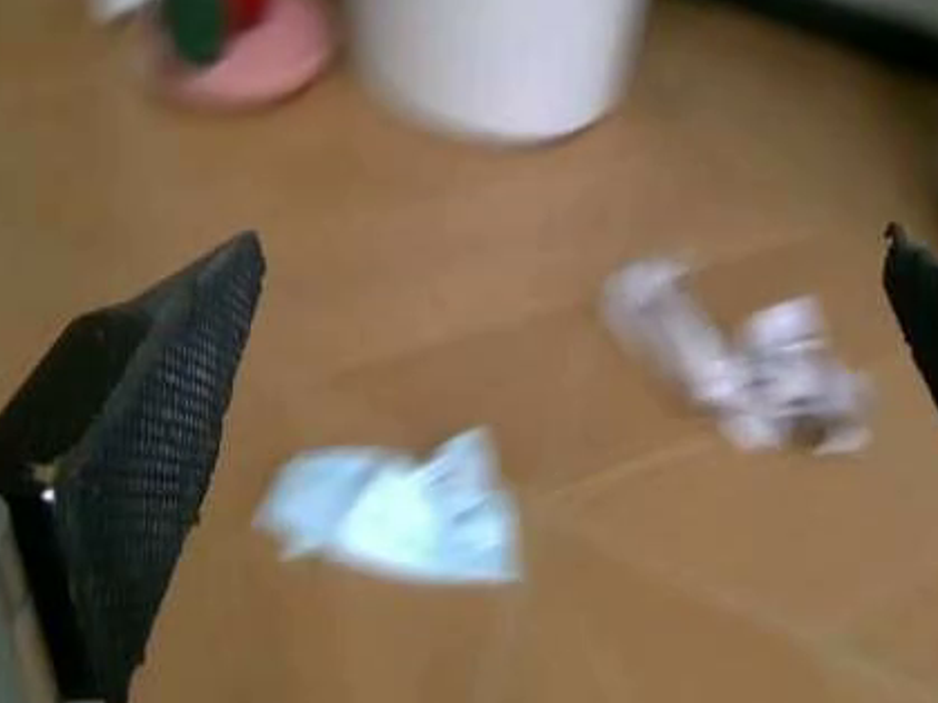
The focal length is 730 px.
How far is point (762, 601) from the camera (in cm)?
50.9
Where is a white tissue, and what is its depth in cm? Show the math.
Pixel: (390, 511)
Edges: (261, 527), (512, 503)
Size in pixels = sqrt((512 - 261)**2 + (527 - 503)**2) = 252 px
Actual size ~ 17.6 cm
Distance = focal length * actual size / size in pixels = 730 * 17.6 / 252 = 51.0 cm
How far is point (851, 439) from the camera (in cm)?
59.5
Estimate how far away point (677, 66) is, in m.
1.004
